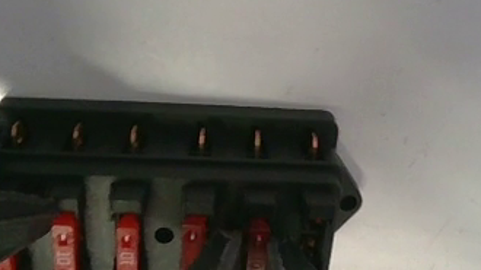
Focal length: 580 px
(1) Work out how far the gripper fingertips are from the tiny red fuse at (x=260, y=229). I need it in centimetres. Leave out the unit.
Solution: 0.7
